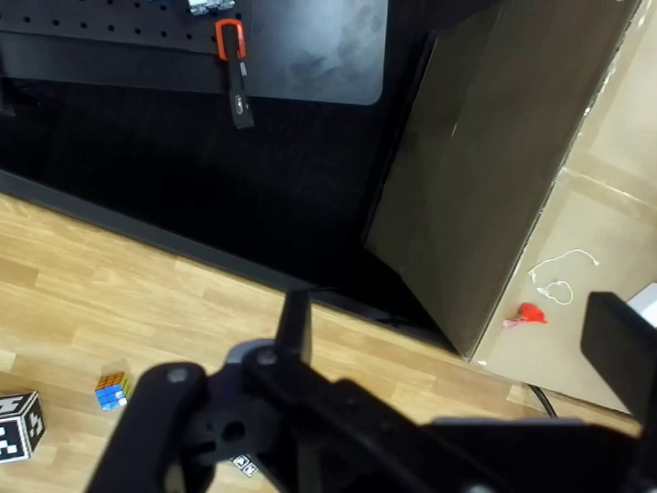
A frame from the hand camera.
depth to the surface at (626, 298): 66.4 cm.
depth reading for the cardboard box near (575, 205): 61.8 cm.
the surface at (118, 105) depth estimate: 122.3 cm.
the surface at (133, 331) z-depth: 63.5 cm.
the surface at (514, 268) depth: 63.7 cm.
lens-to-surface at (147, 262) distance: 61.9 cm.
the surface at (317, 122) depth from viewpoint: 131.8 cm.
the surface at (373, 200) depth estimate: 136.9 cm.
